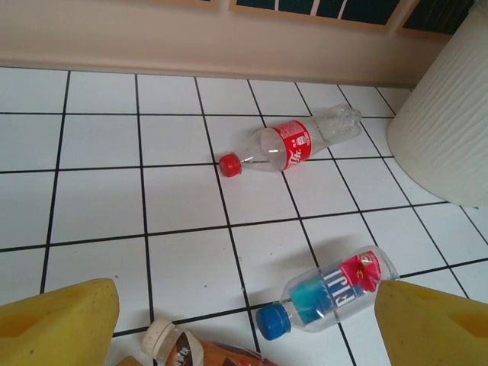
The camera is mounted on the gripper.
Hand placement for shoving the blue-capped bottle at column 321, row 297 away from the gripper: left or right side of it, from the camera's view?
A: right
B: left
B
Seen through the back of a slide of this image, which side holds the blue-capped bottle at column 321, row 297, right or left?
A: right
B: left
B
